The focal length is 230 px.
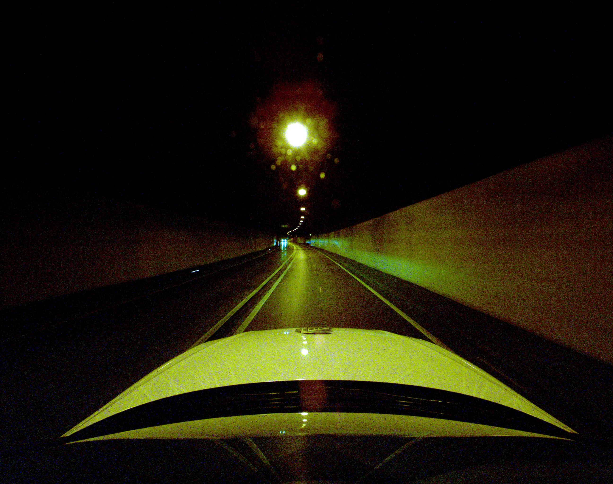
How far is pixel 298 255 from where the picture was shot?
2353cm

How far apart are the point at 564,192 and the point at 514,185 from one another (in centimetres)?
81

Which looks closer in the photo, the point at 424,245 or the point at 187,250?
the point at 424,245

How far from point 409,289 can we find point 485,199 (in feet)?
9.69

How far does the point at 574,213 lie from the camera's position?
298 centimetres

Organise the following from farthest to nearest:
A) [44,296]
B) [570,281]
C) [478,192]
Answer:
[44,296] > [478,192] > [570,281]

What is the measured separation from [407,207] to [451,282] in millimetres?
3348

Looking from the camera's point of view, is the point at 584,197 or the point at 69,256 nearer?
the point at 584,197

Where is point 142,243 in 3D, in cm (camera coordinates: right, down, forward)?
(-615, 10, 839)

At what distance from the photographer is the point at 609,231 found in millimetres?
2625

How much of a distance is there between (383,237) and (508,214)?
22.2ft

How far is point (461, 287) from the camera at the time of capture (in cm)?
519

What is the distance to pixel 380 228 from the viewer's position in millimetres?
11120

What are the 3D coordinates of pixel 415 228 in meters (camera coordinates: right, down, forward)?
(3.42, -0.40, 7.46)

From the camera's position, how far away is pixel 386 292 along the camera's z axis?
670 cm

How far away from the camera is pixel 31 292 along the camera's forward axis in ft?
16.5

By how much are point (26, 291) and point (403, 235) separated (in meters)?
10.3

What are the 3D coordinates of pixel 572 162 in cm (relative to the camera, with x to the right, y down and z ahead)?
(342, -101, 300)

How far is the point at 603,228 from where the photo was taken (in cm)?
268

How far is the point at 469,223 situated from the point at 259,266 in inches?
449

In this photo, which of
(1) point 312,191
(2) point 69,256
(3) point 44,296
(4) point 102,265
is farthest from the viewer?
(1) point 312,191

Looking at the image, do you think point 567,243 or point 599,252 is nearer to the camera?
point 599,252

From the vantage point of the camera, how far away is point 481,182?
461 centimetres
